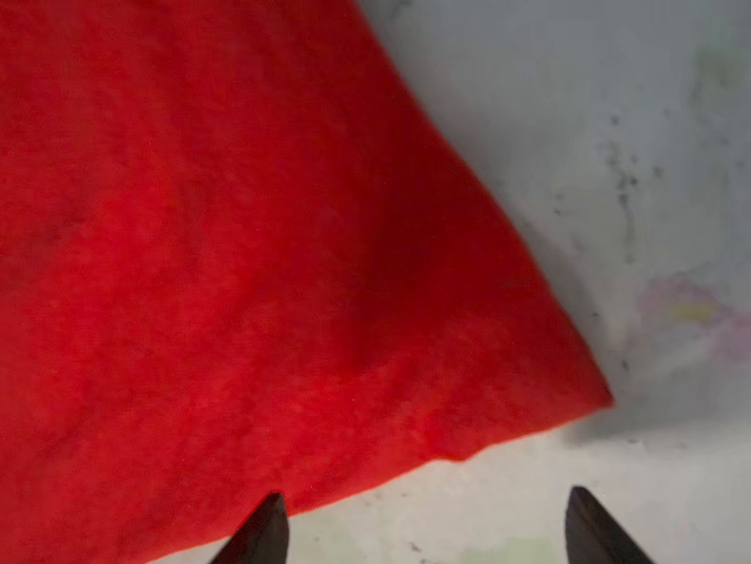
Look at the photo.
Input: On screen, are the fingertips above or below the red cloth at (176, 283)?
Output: below
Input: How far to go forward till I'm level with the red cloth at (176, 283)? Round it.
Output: 5 cm
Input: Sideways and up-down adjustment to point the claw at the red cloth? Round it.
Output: 7 cm to the left, 3 cm up
